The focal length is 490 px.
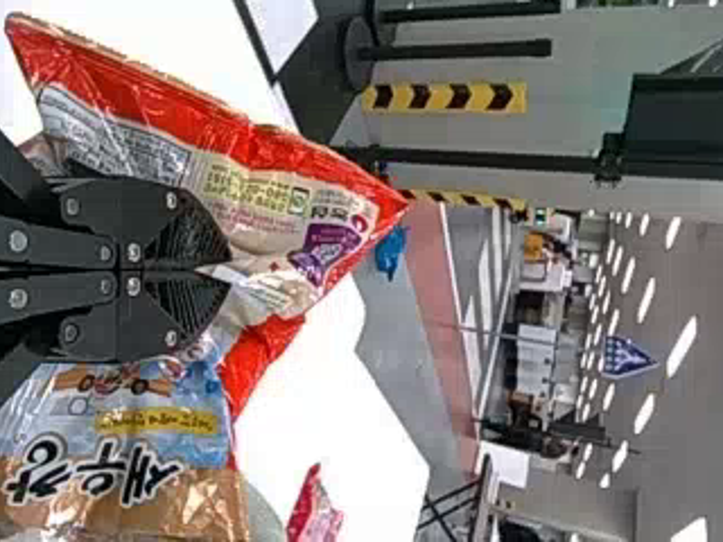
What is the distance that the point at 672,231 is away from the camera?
298.86 inches

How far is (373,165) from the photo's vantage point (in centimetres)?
255.0

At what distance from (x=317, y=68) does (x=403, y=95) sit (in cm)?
50.2

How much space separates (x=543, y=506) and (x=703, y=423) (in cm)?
324.2

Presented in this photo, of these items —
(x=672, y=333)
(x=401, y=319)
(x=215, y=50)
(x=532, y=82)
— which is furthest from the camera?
(x=672, y=333)

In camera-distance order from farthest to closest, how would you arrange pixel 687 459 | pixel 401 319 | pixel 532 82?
pixel 687 459 > pixel 401 319 > pixel 532 82

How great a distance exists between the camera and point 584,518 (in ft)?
23.560

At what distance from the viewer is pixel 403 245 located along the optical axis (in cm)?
301.5

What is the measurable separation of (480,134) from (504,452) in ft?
24.117

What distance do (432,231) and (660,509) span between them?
5.176m

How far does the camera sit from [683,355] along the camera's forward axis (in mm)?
6243

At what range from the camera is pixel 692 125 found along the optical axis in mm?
1283

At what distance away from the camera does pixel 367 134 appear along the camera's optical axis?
2.550 m

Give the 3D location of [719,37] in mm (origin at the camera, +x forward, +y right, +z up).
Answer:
(2065, 1580, 1035)

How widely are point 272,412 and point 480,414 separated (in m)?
7.976

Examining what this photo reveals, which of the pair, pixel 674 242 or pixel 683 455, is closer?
pixel 683 455

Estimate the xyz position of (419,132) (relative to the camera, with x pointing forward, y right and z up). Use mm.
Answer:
(2474, 294, 707)

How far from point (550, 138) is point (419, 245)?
1609 mm

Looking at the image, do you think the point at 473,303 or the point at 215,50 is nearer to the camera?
the point at 215,50

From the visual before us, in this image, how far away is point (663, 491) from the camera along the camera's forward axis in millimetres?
6180

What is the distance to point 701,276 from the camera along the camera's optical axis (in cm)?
591.0

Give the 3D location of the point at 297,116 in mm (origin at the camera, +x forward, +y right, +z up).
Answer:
(1953, -254, 615)
